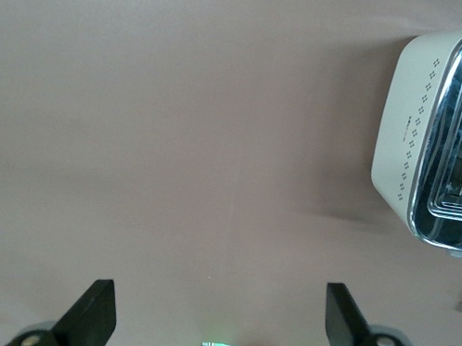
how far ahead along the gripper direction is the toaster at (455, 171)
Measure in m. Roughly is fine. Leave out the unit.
0.25
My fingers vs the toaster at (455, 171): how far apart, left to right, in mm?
right 256
